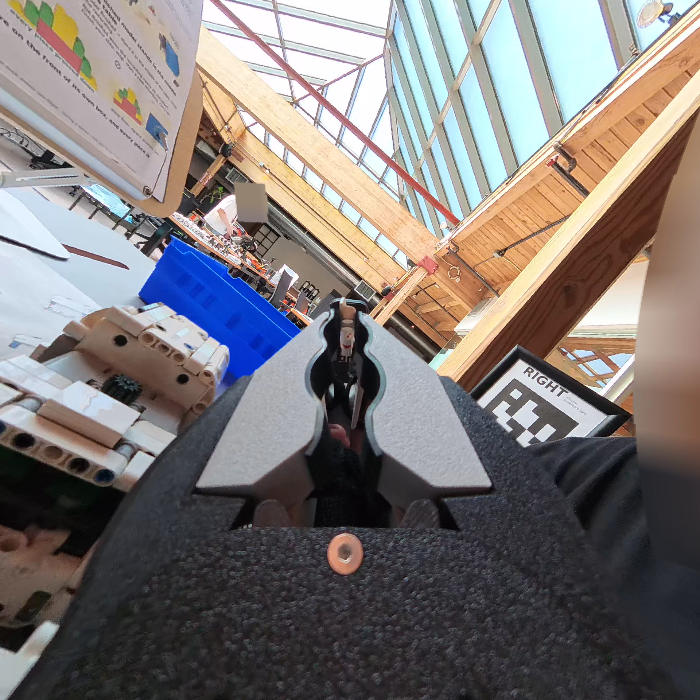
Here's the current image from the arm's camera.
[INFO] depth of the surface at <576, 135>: 224.0 centimetres.
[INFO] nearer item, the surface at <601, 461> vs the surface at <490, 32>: The surface at <601, 461>.
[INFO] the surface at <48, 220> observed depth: 43.0 centimetres.
